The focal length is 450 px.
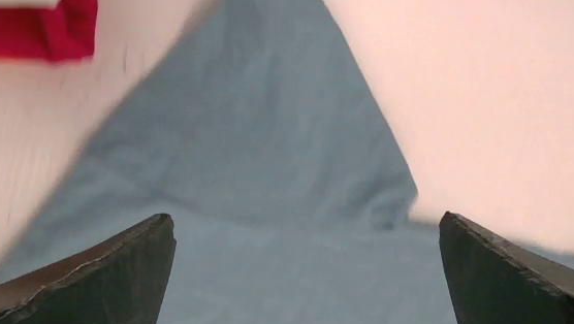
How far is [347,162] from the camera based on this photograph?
0.356 m

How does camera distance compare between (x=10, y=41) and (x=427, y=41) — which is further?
(x=427, y=41)

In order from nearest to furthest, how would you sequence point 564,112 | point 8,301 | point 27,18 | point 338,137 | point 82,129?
point 8,301 < point 27,18 < point 82,129 < point 338,137 < point 564,112

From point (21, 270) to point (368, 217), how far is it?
25.0 cm

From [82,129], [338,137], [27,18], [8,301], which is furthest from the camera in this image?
[338,137]

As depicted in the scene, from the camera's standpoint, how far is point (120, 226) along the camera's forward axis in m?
0.312

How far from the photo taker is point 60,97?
0.979ft

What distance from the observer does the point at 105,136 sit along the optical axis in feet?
1.010

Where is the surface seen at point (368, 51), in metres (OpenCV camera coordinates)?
(0.063, -0.087, 0.351)

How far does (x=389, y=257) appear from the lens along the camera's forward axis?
37.4cm

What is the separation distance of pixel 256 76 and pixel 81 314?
10.20 inches

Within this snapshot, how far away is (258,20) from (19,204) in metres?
0.203

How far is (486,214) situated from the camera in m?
0.398

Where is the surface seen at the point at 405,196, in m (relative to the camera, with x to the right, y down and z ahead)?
(0.099, 0.030, 0.372)

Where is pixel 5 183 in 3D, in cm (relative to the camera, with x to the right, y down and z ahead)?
(-17.9, 1.4, 29.0)

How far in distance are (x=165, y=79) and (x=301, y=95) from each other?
99 millimetres

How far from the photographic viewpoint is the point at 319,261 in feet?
1.166

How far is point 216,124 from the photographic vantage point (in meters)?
0.327

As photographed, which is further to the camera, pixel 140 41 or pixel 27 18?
pixel 140 41

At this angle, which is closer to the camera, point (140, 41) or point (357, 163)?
point (140, 41)

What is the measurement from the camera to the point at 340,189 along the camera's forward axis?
356 mm

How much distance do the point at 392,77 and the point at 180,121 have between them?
0.170 m

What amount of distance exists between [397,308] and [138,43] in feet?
0.967
